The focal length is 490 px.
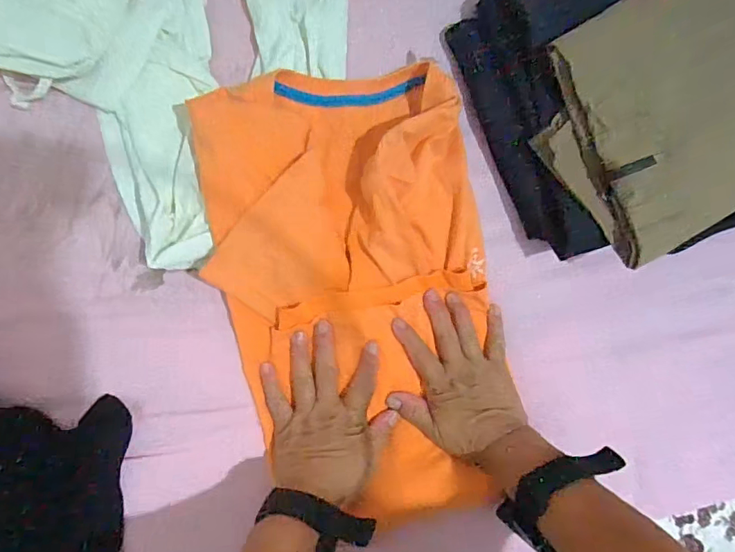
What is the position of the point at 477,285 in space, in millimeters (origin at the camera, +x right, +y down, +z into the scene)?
(105, 9, 468)

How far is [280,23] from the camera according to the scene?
16.98 inches

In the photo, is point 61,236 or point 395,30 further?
point 395,30

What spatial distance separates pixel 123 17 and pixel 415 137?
25.8 cm

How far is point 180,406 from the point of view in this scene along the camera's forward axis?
0.430 meters

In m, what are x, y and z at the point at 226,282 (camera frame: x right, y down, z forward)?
(-0.120, 0.006, 0.417)

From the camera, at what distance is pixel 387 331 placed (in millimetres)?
451

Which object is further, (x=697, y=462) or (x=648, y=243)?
(x=697, y=462)

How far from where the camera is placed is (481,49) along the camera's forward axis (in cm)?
45.0

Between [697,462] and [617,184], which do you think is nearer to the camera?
[617,184]

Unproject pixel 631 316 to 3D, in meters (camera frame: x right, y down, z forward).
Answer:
(0.265, 0.041, 0.491)

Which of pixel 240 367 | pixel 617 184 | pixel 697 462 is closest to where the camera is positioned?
pixel 617 184

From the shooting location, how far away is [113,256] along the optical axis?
42.6 centimetres

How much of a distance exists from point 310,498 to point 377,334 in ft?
0.488

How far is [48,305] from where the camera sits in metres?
0.414

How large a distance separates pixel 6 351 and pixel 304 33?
36.8 cm

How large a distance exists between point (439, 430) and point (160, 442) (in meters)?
0.245

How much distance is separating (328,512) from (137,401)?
0.189 meters

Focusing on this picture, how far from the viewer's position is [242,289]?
1.379 feet

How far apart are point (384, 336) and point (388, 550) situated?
0.633 feet

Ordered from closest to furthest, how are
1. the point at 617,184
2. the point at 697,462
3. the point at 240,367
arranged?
1. the point at 617,184
2. the point at 240,367
3. the point at 697,462

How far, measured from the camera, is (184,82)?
1.387 ft

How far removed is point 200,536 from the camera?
0.432m
